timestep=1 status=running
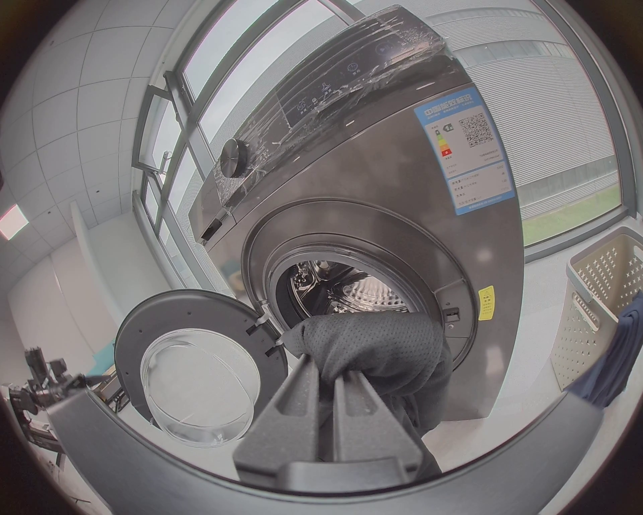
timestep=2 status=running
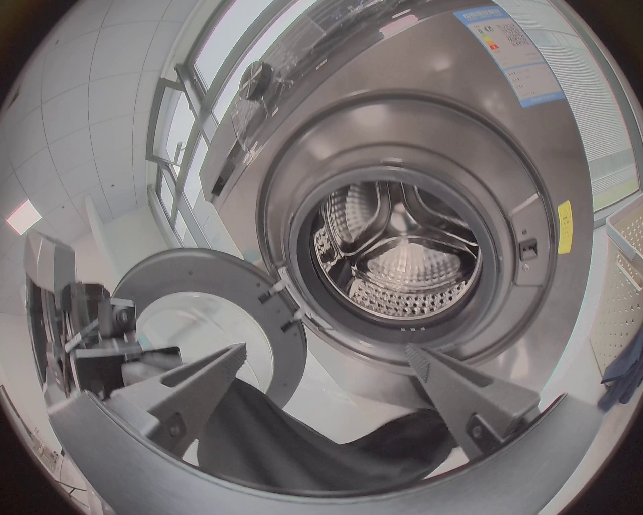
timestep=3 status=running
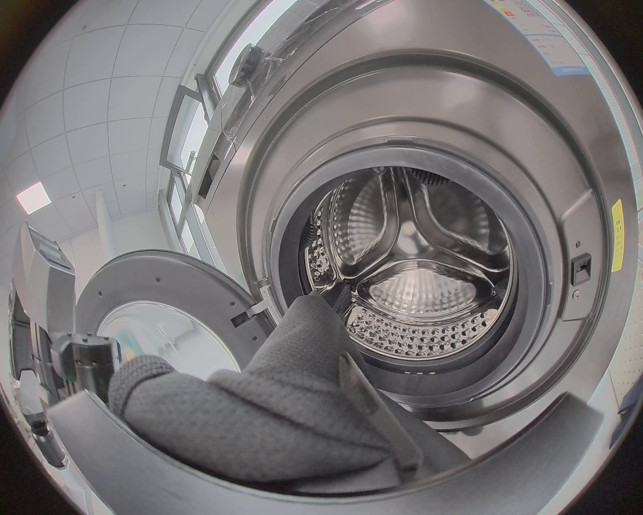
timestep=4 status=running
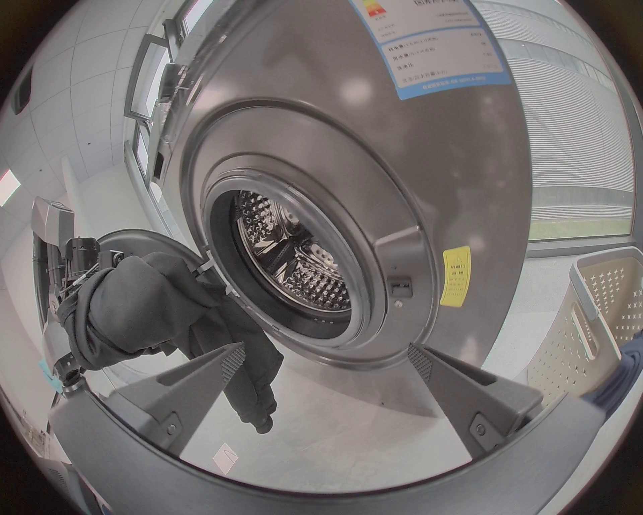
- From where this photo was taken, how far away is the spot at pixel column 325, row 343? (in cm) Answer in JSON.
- {"answer_cm": 28.5}
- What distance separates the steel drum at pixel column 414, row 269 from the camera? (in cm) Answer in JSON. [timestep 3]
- {"answer_cm": 41.2}
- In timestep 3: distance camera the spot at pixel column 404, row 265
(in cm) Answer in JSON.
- {"answer_cm": 42.1}
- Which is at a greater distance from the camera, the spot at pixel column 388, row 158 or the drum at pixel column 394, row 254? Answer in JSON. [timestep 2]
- {"answer": "drum at pixel column 394, row 254"}
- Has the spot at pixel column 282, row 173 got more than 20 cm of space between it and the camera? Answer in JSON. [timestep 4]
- {"answer": false}
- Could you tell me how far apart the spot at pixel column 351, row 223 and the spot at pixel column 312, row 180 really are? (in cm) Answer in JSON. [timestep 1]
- {"answer_cm": 7.0}
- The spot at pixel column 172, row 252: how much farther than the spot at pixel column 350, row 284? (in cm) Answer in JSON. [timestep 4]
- {"answer_cm": 12.8}
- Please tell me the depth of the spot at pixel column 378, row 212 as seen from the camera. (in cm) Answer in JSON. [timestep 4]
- {"answer_cm": 12.2}
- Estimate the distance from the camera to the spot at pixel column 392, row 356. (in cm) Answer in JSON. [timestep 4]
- {"answer_cm": 21.1}
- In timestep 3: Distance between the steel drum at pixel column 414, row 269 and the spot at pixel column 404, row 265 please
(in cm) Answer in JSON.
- {"answer_cm": 2.8}
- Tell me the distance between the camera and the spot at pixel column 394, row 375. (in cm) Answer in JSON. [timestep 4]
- {"answer_cm": 23.0}
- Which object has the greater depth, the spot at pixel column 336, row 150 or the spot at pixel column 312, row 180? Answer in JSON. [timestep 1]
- {"answer": "spot at pixel column 312, row 180"}
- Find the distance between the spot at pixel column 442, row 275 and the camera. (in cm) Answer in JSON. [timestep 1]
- {"answer_cm": 18.3}
